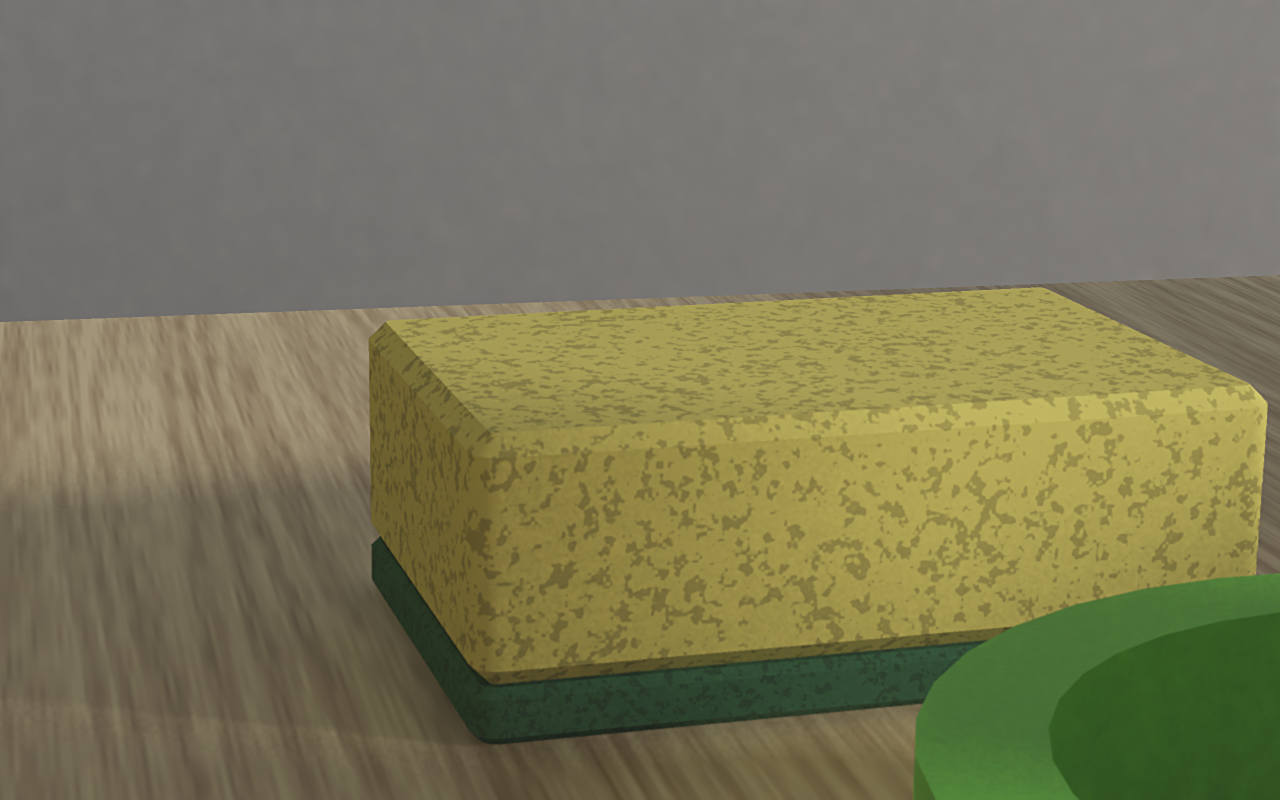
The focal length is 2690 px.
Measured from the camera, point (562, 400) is 27.4 cm away.
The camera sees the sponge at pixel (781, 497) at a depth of 26.9 cm.
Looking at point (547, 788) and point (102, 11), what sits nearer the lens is point (547, 788).
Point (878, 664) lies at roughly 27.7 cm from the camera.
